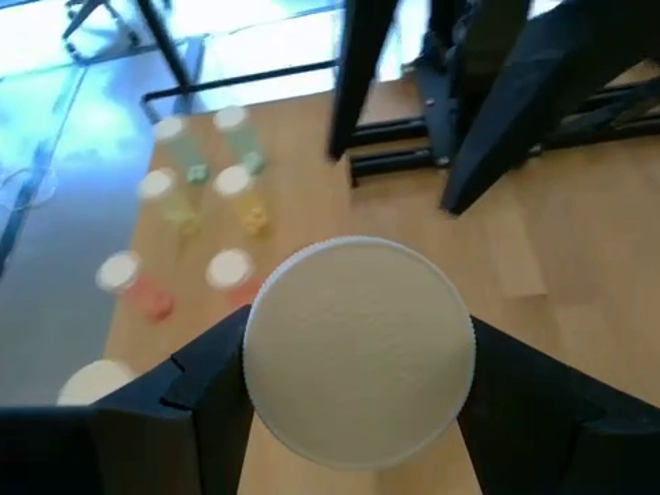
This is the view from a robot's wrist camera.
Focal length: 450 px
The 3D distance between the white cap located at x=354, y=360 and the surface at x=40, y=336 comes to 169.7 centimetres.
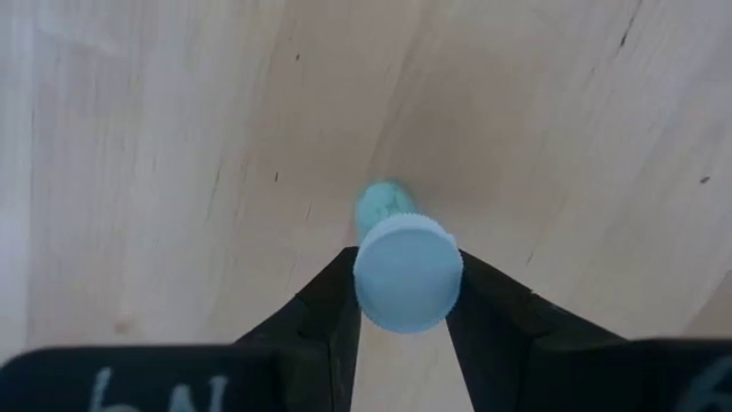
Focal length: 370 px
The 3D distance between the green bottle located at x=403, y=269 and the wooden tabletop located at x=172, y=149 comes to 11.4 centimetres.
